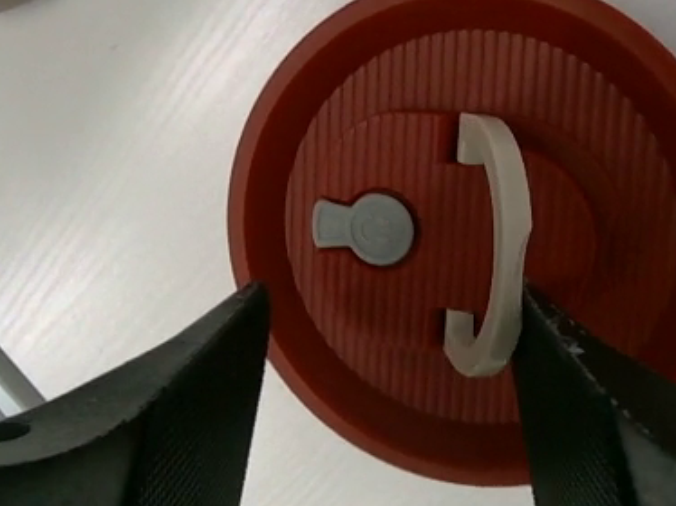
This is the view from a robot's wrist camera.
After a 2.6 cm push forward along its pointing axis, is the end effector still shy of the red lid at (638, 205)? (Y/N)
=> N
Test item: indicate whether the red lid at (638, 205) is located left or right of the gripper.
=> Right, that's it.
